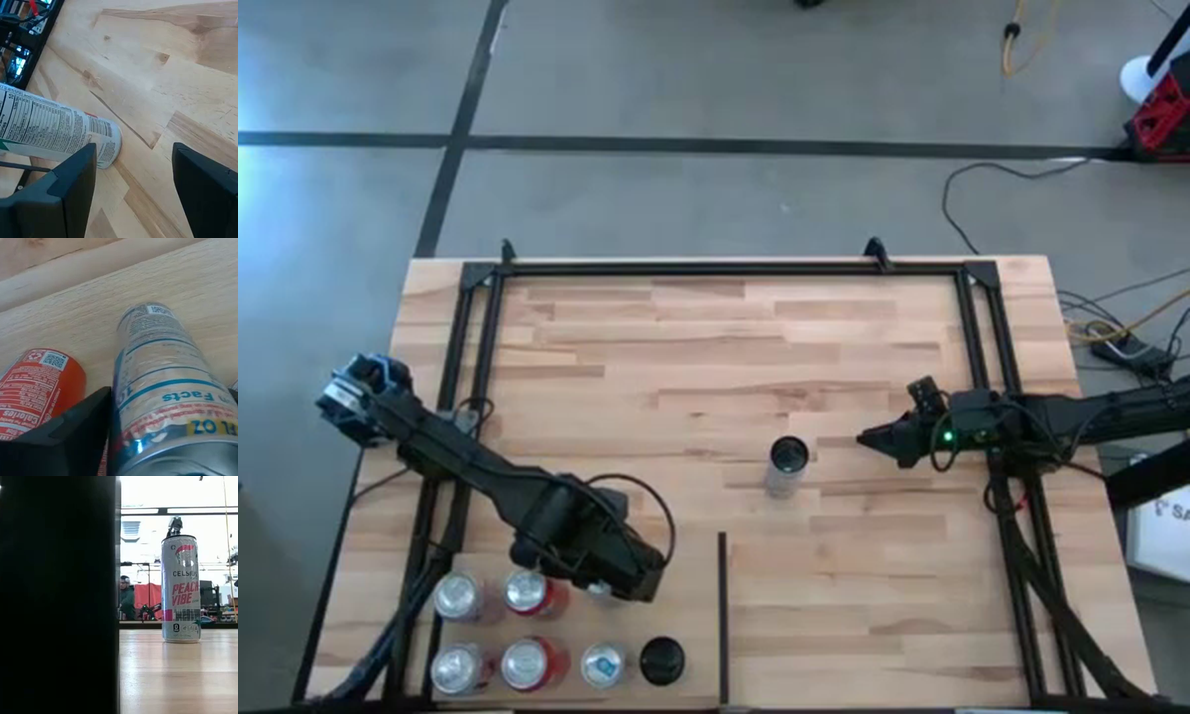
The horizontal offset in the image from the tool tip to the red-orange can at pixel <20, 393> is 8.2 cm left.
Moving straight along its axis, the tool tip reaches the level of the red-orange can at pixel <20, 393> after 1.1 cm.
